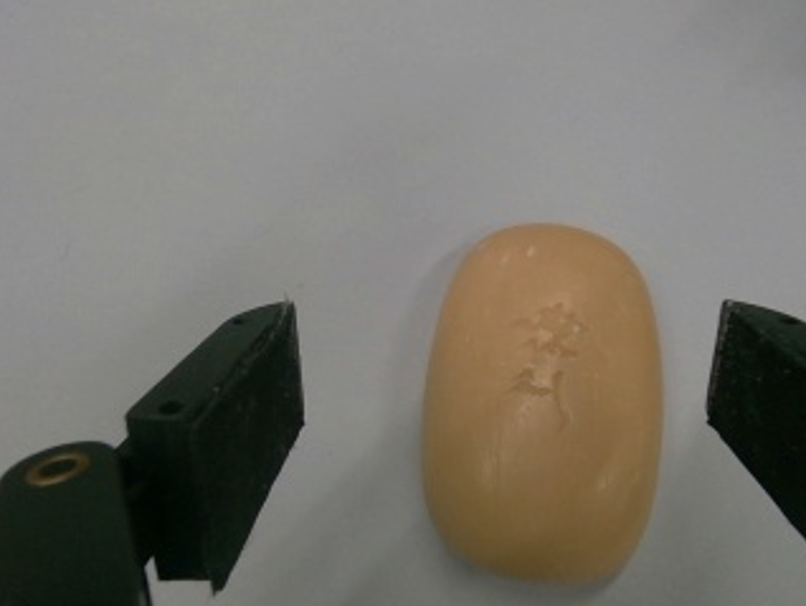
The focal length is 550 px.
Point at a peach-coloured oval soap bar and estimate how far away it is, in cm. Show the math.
Location: (546, 376)
Opposite edges: (427, 404), (660, 404)
Size in the image = 660 - 427 = 233 px
True size: about 5.5 cm
Depth = focal length * true size / size in the image = 550 * 5.5 / 233 = 13.0 cm
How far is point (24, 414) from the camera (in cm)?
15.4
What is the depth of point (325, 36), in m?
0.219
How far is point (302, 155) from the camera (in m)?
0.192
